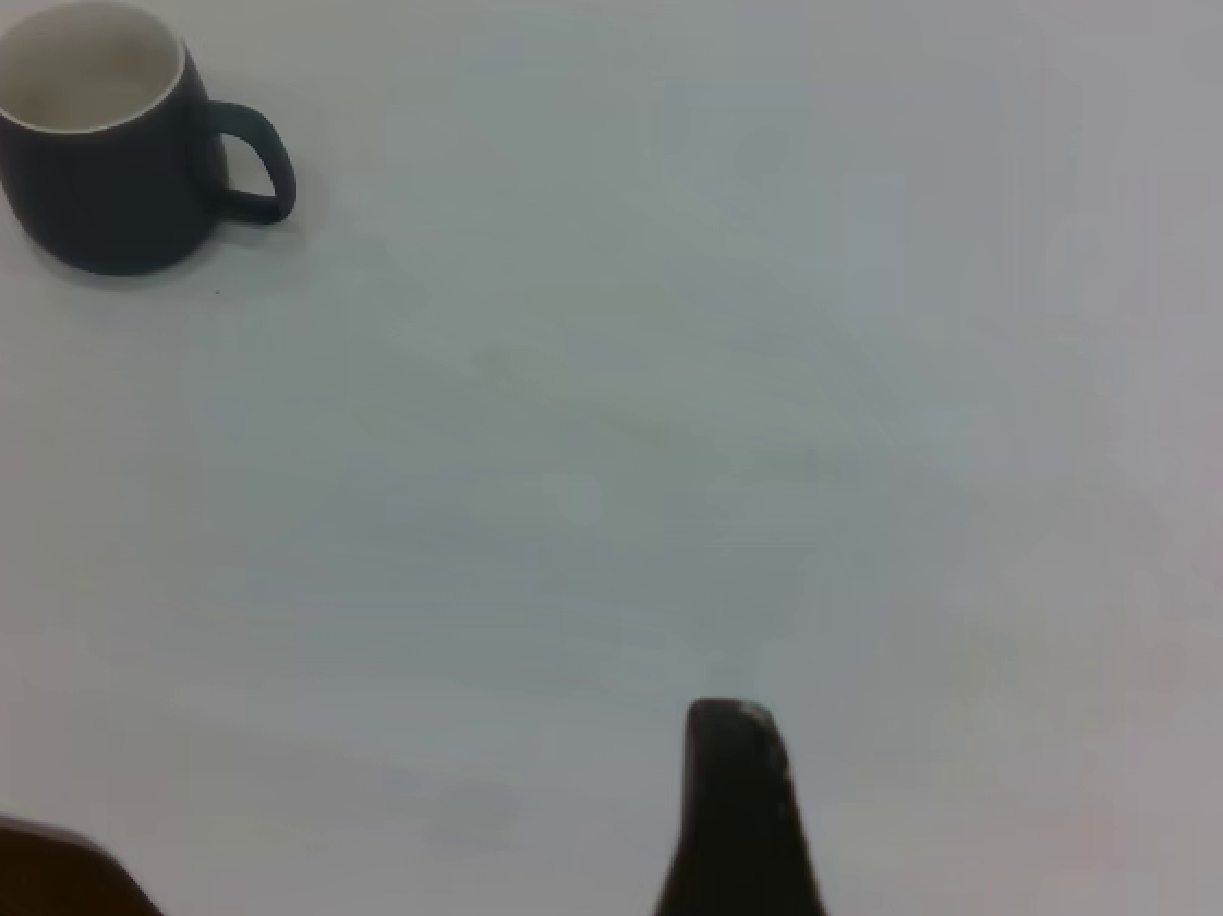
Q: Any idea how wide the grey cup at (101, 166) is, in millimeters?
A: Around 92 mm, I'd say.
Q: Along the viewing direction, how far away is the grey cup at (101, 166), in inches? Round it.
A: I'd say 21 in.
